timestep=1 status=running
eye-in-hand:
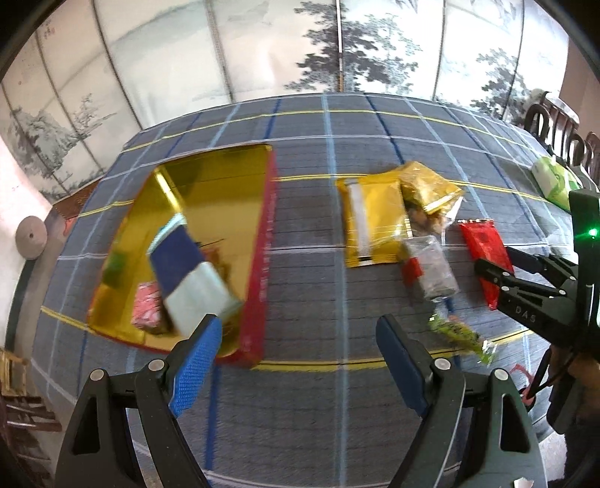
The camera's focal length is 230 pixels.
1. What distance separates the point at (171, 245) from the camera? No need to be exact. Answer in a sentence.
The z-distance from the camera to the point at (171, 245) is 19 centimetres.
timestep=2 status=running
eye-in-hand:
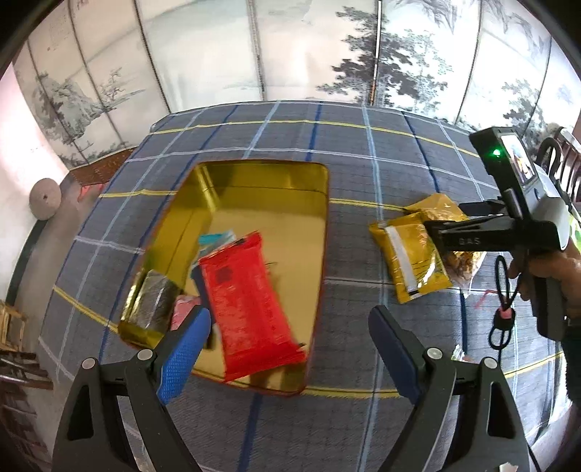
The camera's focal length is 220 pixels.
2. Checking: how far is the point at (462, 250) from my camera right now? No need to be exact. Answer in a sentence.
Relative to the camera, the point at (462, 250) sits at a depth of 16 centimetres.
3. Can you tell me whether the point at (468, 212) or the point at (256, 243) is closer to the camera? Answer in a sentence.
Between the point at (468, 212) and the point at (256, 243), the lens is nearest to the point at (256, 243).
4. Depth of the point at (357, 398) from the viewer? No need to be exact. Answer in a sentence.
The point at (357, 398) has a depth from the camera of 16 centimetres.
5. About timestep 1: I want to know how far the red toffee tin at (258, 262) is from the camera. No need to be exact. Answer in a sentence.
The distance between the lens and the red toffee tin at (258, 262) is 17 centimetres.
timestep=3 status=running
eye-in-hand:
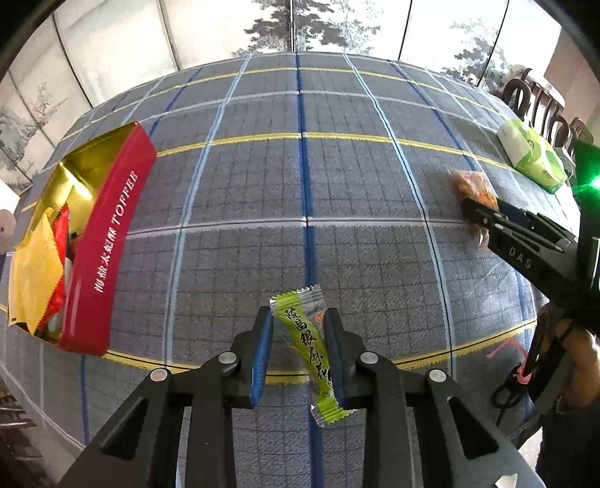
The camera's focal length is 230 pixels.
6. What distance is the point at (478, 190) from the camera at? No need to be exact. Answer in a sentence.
The distance from the camera to the point at (478, 190) is 17 centimetres.
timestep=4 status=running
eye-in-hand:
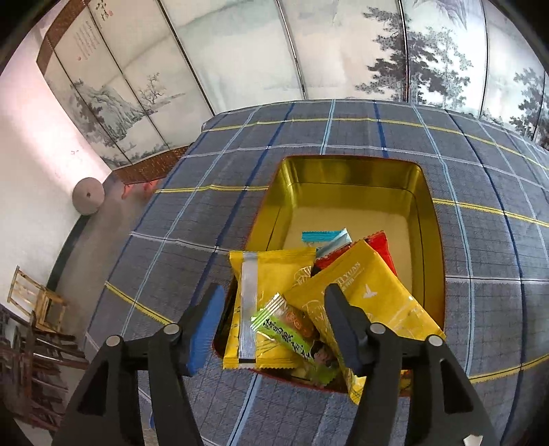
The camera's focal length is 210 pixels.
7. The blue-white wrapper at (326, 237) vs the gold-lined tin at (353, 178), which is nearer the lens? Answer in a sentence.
In the comparison between the blue-white wrapper at (326, 237) and the gold-lined tin at (353, 178), the closer to the camera is the blue-white wrapper.
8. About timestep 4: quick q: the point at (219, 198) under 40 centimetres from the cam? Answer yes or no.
yes
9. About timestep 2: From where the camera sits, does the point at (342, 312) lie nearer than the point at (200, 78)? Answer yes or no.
yes
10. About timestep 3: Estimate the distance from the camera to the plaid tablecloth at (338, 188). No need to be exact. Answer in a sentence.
From the look of it, the plaid tablecloth at (338, 188) is 19 centimetres from the camera.
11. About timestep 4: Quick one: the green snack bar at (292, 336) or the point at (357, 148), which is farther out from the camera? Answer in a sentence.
For the point at (357, 148) versus the green snack bar at (292, 336), the deeper object is the point at (357, 148).
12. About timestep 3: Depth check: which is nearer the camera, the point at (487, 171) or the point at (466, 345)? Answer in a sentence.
Between the point at (466, 345) and the point at (487, 171), the nearer to the camera turns out to be the point at (466, 345).
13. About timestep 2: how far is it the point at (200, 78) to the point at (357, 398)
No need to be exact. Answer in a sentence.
The point at (200, 78) and the point at (357, 398) sit about 119 centimetres from each other.
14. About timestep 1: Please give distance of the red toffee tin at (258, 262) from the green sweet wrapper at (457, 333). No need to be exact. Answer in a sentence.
The segment joining the red toffee tin at (258, 262) and the green sweet wrapper at (457, 333) has a length of 18 centimetres.
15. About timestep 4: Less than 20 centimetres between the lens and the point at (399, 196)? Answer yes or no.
no
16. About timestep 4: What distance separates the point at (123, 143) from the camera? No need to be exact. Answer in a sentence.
The distance between the lens and the point at (123, 143) is 126 centimetres.
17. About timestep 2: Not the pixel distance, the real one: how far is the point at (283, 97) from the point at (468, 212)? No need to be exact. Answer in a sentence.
A string stretched from the point at (283, 97) to the point at (468, 212) would measure 94 centimetres.
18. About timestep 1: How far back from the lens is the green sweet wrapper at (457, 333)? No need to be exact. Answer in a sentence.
In camera coordinates, the green sweet wrapper at (457, 333) has a depth of 15 centimetres.
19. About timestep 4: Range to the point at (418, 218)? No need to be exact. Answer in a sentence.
From the look of it, the point at (418, 218) is 21 centimetres from the camera.
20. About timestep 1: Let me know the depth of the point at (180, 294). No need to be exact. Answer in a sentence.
Measured from the camera, the point at (180, 294) is 17 centimetres away.
